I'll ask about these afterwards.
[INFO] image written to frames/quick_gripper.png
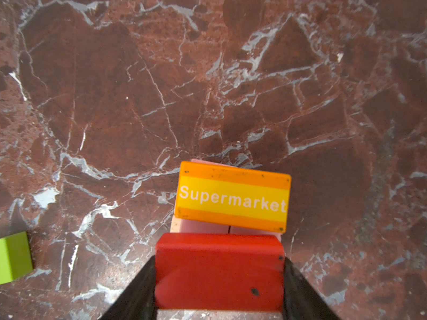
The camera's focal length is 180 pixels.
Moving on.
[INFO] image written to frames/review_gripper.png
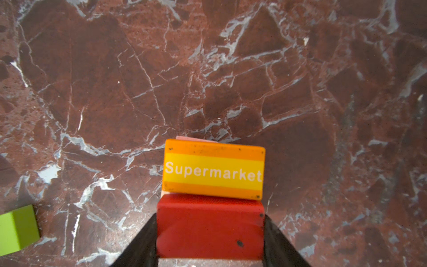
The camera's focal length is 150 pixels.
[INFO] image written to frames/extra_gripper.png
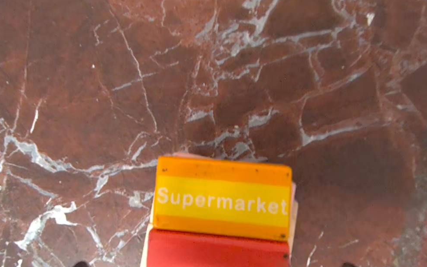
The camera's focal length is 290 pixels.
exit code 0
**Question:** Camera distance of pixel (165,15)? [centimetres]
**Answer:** 17.5 centimeters

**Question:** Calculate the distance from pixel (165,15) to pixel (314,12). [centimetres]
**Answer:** 8.9 centimeters

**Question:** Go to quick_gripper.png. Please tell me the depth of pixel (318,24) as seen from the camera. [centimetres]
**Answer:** 13.6 centimeters

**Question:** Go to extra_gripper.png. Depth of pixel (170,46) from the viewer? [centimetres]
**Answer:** 17.5 centimeters

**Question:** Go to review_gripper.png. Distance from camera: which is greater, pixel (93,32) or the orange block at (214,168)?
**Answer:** Pixel (93,32)

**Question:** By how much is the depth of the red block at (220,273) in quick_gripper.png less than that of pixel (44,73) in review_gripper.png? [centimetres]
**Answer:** 5.6 centimeters

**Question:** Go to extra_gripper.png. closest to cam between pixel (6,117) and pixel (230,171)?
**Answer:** Pixel (230,171)

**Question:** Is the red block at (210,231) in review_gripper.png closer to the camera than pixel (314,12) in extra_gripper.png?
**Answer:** Yes

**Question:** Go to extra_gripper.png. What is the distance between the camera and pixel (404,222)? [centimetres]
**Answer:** 16.3 centimeters

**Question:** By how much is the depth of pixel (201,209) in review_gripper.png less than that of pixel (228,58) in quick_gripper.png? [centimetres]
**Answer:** 5.7 centimeters

